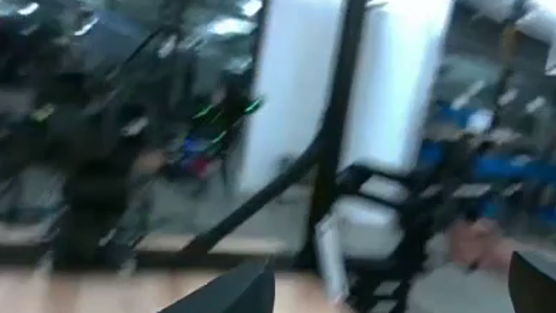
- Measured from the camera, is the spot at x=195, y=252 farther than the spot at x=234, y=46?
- no
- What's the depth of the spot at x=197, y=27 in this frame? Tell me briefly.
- It's about 4.04 m away.
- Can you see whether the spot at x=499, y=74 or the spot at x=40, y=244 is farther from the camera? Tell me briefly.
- The spot at x=499, y=74 is farther.
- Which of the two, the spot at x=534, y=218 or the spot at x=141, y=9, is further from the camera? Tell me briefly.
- That's the spot at x=534, y=218.
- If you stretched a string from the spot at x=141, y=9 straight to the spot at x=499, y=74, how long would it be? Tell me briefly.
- Somewhere around 3.33 m.
